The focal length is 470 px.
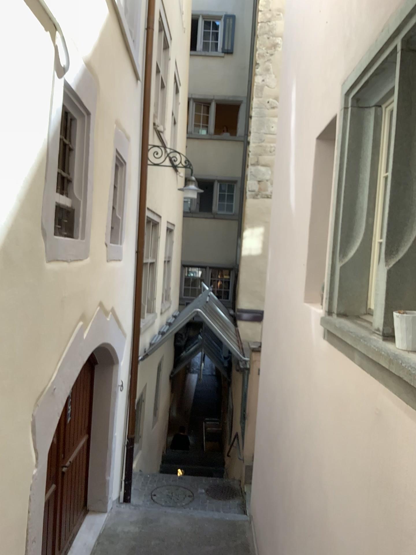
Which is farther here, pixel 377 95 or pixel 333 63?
pixel 333 63

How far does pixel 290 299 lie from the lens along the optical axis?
13.1 ft

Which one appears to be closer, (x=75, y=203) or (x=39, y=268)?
(x=39, y=268)

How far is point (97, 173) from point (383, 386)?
117 inches

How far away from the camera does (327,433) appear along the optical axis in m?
2.51

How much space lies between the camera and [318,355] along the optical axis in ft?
9.12

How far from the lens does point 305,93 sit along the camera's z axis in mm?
3703

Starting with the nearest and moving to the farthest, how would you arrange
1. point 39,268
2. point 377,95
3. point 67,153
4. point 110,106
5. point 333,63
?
point 377,95 → point 39,268 → point 333,63 → point 67,153 → point 110,106

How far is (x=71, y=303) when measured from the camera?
10.8 feet

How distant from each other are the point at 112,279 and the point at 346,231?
2.89 metres

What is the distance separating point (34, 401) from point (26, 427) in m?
0.16

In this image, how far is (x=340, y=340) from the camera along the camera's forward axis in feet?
7.55

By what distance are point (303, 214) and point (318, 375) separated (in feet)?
4.37

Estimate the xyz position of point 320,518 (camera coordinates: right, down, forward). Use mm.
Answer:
(603, 1306, 2510)

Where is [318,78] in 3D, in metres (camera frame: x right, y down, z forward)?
(0.77, -1.40, 3.29)

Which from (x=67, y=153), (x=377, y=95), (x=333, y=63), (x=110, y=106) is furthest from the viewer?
(x=110, y=106)

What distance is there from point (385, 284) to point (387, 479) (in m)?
0.75

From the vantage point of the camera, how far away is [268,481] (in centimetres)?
439

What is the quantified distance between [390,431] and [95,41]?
3.23 m

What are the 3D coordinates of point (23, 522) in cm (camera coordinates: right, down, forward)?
(-108, 143, 270)

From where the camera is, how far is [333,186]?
302 centimetres

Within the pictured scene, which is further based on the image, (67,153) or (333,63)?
(67,153)

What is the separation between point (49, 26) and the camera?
2.47 metres
